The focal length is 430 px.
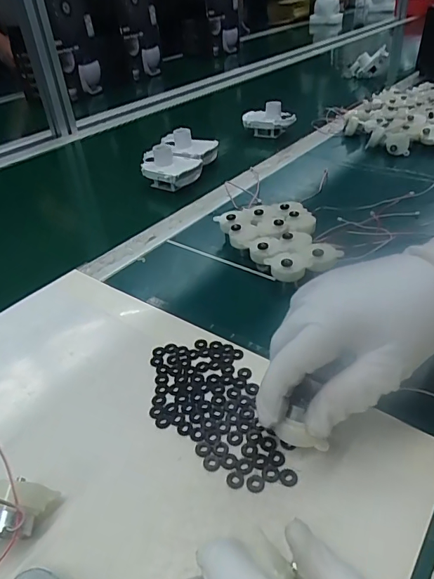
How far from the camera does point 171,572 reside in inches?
8.86

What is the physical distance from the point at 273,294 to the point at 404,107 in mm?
545

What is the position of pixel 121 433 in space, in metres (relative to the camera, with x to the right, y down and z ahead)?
(-0.065, 0.099, 0.294)

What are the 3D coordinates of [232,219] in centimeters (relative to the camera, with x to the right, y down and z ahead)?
(1.7, -7.7, 47.2)

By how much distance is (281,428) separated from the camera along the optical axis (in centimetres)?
26.9

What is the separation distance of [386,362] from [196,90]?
1.02 metres

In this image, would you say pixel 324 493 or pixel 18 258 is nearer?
pixel 324 493

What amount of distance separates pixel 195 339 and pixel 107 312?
0.312 feet

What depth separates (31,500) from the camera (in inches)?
9.34

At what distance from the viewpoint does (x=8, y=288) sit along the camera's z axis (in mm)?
975

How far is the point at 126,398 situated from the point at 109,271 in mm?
180

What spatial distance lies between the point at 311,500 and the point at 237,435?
61 millimetres

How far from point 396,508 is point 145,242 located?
1.193ft

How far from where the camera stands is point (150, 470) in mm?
272

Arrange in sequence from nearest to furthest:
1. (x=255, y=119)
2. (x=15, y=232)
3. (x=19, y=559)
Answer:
(x=19, y=559), (x=255, y=119), (x=15, y=232)

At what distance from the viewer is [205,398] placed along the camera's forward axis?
0.31 m

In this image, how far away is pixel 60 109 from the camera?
0.84 meters

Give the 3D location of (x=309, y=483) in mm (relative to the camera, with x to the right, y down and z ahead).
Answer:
(56, 116, 258)

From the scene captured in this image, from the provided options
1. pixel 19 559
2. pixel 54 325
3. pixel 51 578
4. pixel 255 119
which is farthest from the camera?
pixel 255 119

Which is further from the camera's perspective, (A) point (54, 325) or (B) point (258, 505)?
(A) point (54, 325)

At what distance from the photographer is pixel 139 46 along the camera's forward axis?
119.2cm

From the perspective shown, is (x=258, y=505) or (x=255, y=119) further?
(x=255, y=119)

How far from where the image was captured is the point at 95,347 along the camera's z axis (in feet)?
1.19
